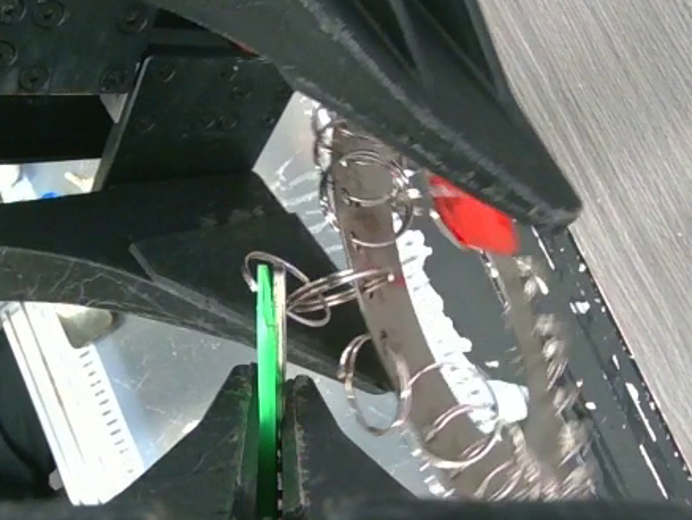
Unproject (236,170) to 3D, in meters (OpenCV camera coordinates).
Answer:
(-0.031, -0.025, 0.193)

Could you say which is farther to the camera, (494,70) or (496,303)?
(496,303)

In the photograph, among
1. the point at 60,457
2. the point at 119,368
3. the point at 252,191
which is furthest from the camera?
the point at 60,457

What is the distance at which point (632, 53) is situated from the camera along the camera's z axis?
458mm

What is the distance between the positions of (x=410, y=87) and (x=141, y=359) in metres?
0.600

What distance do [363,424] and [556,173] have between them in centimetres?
45.0

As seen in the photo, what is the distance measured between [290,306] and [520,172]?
6.4 centimetres

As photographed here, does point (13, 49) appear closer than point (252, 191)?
Yes

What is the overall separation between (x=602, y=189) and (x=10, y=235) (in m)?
0.410

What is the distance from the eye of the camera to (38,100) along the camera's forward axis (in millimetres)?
158

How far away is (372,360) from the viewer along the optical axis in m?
0.165

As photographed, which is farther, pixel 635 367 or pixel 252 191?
pixel 635 367

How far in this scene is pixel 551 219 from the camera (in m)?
0.131

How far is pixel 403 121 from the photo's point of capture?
120 millimetres

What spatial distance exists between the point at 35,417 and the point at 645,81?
0.729 meters

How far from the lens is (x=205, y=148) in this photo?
7.01 inches

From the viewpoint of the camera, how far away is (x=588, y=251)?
47.8 centimetres

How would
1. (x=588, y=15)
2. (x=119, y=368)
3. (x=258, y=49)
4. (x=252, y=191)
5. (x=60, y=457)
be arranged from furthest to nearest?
(x=60, y=457)
(x=119, y=368)
(x=588, y=15)
(x=252, y=191)
(x=258, y=49)

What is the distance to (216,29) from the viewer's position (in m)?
0.113

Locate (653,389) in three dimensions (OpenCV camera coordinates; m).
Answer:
(0.202, 0.086, 0.466)

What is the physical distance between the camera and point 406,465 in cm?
54.5

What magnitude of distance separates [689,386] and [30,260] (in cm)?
43.4

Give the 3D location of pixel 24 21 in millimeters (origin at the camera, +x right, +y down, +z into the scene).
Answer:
(-60, -44, 125)
